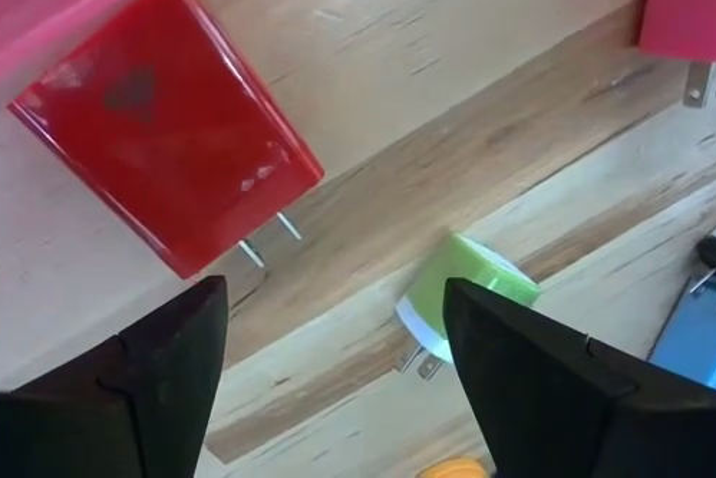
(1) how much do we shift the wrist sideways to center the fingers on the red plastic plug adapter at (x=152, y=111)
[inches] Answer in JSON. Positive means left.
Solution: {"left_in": 1.5}
